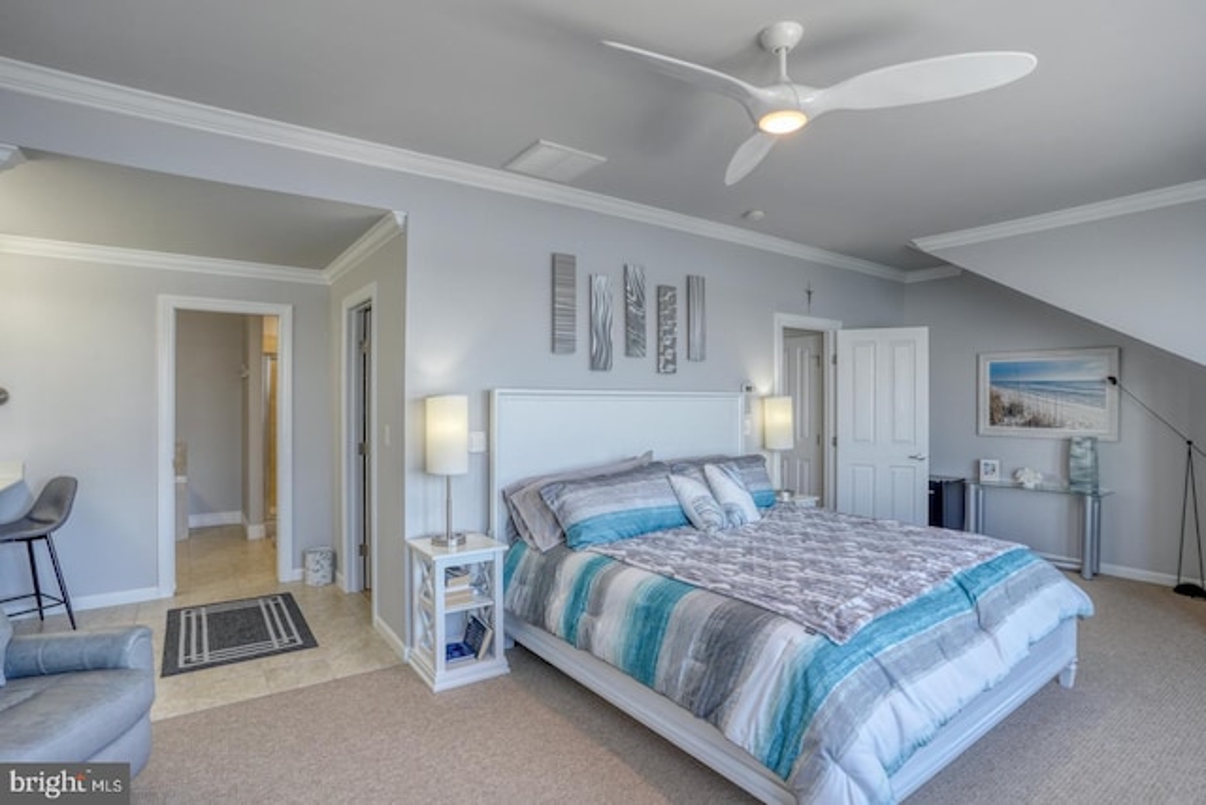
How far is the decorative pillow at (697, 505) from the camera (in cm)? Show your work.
Endpoints: (680, 474), (715, 530)
True span ~ 35.9 cm
Span in the image = sqrt((715 - 680)**2 + (530 - 474)**2) = 66 px
Focal length ~ 630 px
Distance = focal length * true span / span in the image = 630 * 35.9 / 66 = 342.7 cm
